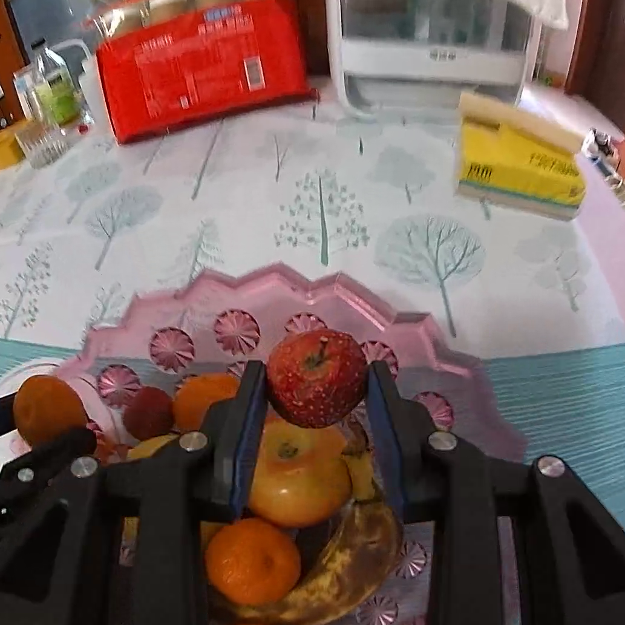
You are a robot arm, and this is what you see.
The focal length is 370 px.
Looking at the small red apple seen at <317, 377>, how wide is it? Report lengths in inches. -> It's about 1.2 in across.
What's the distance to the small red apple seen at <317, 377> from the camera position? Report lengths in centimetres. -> Maybe 10.2 cm.
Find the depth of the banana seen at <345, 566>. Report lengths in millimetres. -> Roughly 130 mm.
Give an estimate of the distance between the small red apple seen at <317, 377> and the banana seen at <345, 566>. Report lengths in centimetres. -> My estimate is 10.8 cm.
